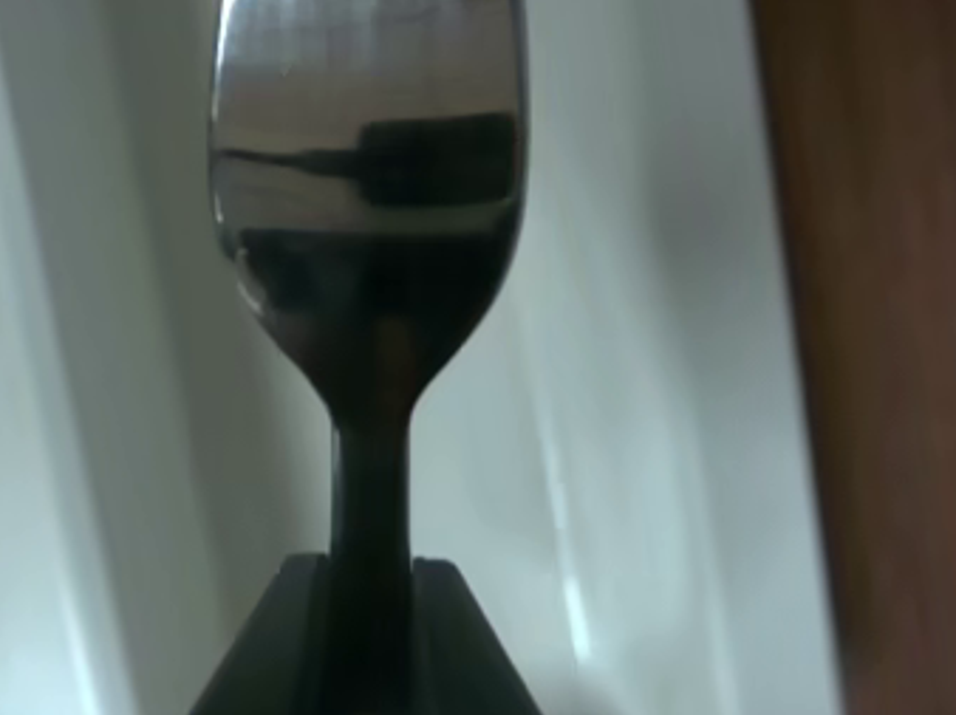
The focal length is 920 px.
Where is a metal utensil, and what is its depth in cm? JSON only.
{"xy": [366, 142], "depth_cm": 8.4}
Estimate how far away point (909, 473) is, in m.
0.21
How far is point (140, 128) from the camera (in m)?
0.18
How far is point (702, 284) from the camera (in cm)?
15.6
